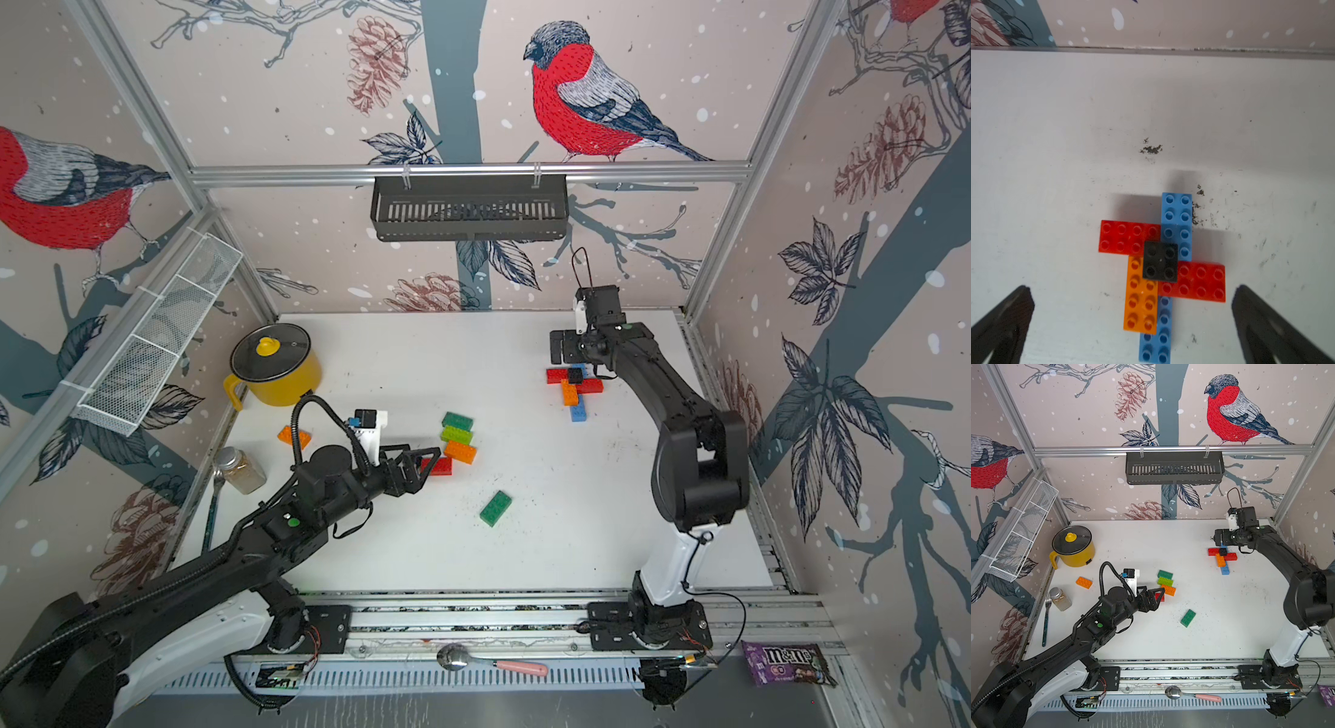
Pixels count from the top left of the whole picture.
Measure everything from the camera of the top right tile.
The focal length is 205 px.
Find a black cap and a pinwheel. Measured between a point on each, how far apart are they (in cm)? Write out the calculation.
Black cap: at (1160, 261), depth: about 18.6 cm
Pinwheel: at (1164, 285), depth: about 19.7 cm
Offset across the image: about 2.6 cm
Depth offset = 19.7 - 18.6 = 1.1 cm
Total distance = sqrt(offset across the image^2 + depth offset^2) = sqrt(2.6^2 + 1.1^2) = 2.8 cm
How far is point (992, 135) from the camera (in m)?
0.300
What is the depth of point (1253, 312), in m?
0.080
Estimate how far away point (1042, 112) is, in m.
0.300
